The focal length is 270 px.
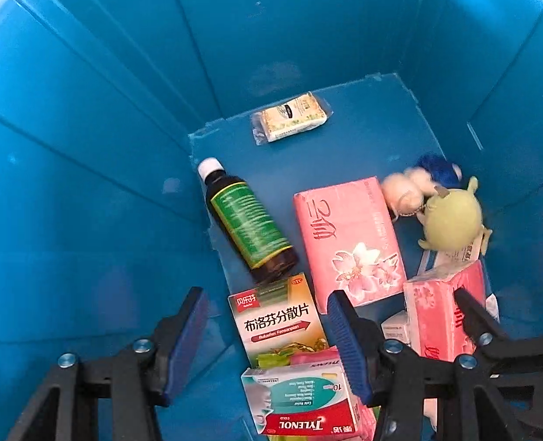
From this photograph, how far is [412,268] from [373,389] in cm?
26.4

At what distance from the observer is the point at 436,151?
1.002 ft

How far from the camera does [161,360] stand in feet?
0.235

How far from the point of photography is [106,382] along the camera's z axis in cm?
6.0

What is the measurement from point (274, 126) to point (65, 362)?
0.308 metres

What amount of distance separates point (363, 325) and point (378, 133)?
0.945 feet

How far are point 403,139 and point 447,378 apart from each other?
0.317m

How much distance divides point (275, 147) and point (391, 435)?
0.315 meters

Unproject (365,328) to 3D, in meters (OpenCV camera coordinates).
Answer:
(0.035, 0.040, 0.090)

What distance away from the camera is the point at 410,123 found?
0.312 meters

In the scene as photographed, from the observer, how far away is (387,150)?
1.019 feet

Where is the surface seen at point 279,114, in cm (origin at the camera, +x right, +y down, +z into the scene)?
(1.1, -13.1, 31.4)

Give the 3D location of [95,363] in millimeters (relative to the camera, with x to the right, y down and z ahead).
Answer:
(-58, 47, 65)

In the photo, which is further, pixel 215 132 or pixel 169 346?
pixel 215 132

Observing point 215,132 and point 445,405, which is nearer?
point 445,405

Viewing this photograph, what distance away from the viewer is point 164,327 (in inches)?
3.44

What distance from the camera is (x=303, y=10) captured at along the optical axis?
0.183 m

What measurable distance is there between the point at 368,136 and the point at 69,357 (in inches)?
13.86

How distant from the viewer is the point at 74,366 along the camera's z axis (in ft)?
0.193

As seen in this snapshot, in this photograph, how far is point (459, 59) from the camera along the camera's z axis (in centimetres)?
18.8
